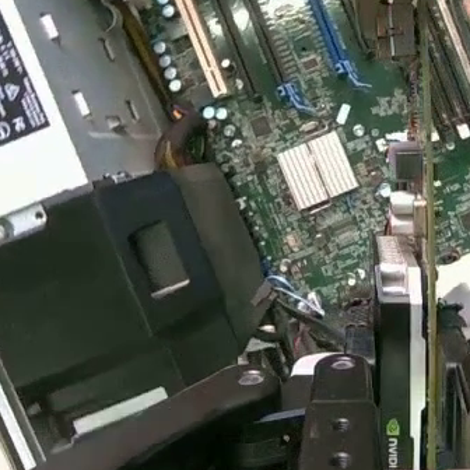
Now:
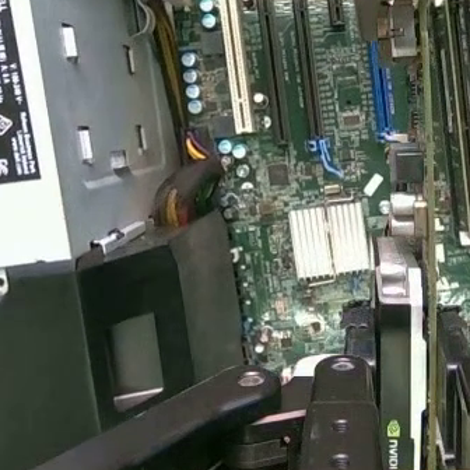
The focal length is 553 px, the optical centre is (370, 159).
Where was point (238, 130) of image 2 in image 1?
[215, 94]
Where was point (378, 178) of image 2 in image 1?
[346, 107]
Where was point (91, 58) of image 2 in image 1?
[71, 40]
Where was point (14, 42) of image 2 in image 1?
[5, 27]
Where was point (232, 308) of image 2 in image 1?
[248, 245]
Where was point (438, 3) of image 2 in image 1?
out of view
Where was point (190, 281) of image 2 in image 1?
[195, 201]
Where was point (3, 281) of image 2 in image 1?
[42, 214]
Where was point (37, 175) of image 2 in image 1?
[47, 123]
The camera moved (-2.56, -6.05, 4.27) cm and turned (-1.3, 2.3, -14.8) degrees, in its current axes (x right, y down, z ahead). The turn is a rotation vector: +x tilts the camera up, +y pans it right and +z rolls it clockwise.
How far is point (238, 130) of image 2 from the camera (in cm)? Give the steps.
Match in image 1: (215, 94)
Lens distortion: small
Corrected for the turn = (215, 94) rotated by (1.3, -2.3, 14.8) degrees = (214, 40)
Disparity in y = 40 − 130 = -90 px
Pixels from centre = 40 − 159 = -119 px
Depth = (focal length × move down − pixels from centre × move ahead) / disparity = (553 × (-6.05) − (-119) × 4.27) / (-90) = (-3345.65 − (-508.13)) / (-90) = -2837.52 / (-90) = 31.5 cm
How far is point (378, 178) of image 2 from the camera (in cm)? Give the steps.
Match in image 1: (346, 107)
Lens distortion: small
Corrected for the turn = (346, 107) rotated by (1.3, -2.3, 14.8) degrees = (340, 87)
Disparity in y = 87 − 178 = -91 px
Pixels from centre = 87 − 159 = -72 px
Depth = (focal length × move down − pixels from centre × move ahead) / disparity = (553 × (-6.05) − (-72) × 4.27) / (-91) = (-3345.65 − (-307.44)) / (-91) = -3038.21 / (-91) = 33.4 cm
